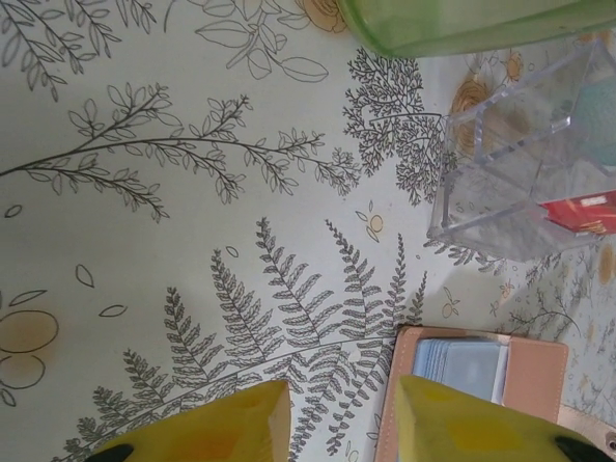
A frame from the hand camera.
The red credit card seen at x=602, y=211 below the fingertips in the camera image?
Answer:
no
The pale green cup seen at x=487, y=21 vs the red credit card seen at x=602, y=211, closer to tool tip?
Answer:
pale green cup
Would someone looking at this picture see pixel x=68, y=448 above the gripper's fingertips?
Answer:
no
